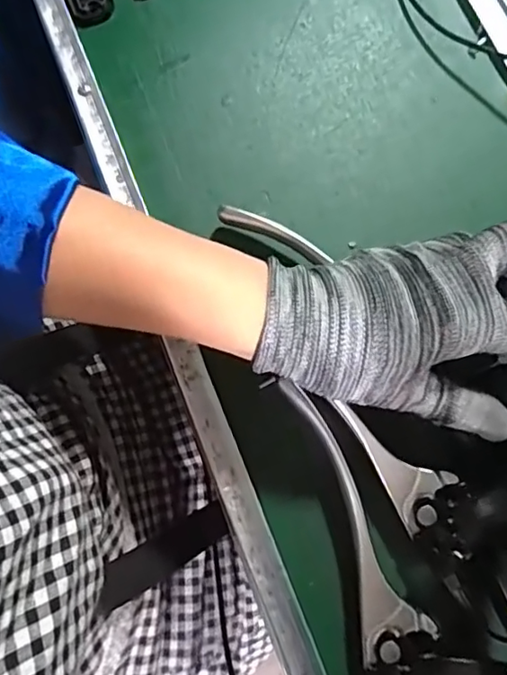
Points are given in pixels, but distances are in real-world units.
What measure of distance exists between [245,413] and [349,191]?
0.484 feet

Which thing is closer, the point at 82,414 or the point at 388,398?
the point at 388,398

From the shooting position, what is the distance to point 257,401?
326 millimetres

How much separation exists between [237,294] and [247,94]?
16.0 cm

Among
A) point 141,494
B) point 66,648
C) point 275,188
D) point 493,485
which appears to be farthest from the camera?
point 141,494

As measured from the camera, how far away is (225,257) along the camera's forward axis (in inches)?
10.66

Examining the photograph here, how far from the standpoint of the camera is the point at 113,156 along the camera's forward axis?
0.338 metres

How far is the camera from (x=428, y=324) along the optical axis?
0.250m

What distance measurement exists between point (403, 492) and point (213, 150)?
225mm

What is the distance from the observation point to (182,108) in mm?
344

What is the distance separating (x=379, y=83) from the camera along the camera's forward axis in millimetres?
345

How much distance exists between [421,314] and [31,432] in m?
0.187

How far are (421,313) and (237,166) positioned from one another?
0.156 m

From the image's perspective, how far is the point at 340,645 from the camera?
308 millimetres

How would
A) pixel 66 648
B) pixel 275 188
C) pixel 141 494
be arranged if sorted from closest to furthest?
1. pixel 66 648
2. pixel 275 188
3. pixel 141 494

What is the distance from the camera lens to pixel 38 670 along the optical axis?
0.223 metres

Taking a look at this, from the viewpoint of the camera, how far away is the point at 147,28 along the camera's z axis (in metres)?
0.346

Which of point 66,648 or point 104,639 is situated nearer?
point 66,648

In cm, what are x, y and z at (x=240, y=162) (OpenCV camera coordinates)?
(-0.8, -11.1, 34.2)

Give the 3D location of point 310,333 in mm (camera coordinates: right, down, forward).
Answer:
(26, -3, 254)

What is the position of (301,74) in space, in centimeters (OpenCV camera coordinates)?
(3.1, -17.2, 34.5)

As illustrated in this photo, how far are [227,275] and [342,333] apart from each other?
5.9 cm
